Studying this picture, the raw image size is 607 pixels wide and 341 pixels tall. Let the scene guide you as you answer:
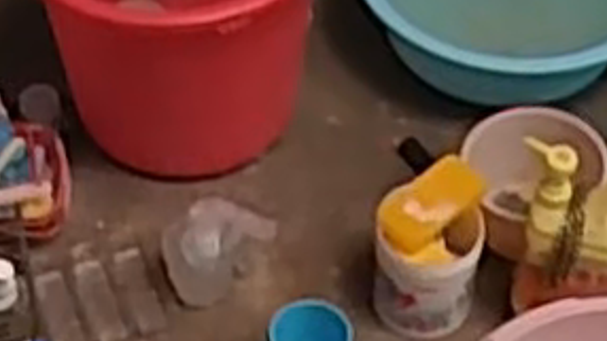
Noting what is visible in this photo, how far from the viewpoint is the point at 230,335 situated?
1.573 m

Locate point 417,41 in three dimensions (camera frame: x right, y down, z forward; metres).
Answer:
(0.141, -0.161, 1.837)

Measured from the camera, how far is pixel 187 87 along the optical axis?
1599mm

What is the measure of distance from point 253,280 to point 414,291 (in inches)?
7.87

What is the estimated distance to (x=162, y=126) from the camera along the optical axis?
1.636m

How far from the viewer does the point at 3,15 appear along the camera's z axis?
6.466ft

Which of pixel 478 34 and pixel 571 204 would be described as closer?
pixel 571 204

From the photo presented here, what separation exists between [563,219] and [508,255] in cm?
12.2

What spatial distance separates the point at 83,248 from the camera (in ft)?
5.329

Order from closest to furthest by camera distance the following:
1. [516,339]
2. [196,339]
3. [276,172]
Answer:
[516,339] < [196,339] < [276,172]

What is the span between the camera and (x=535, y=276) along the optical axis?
4.988 feet

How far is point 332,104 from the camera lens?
1.841 metres

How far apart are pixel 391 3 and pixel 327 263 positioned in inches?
15.12

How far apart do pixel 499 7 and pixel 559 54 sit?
0.312ft

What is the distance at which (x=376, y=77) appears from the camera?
1.875 metres

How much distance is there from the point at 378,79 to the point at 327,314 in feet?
1.566

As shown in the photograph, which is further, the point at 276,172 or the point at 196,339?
the point at 276,172

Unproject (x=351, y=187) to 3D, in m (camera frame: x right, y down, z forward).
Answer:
(0.055, 0.020, 1.712)

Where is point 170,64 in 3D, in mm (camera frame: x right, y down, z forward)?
(-143, -114, 1584)

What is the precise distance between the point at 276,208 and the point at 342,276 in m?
0.126

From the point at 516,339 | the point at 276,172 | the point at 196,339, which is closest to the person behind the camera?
the point at 516,339

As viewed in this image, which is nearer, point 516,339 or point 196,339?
point 516,339

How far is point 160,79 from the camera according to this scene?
1.599 meters
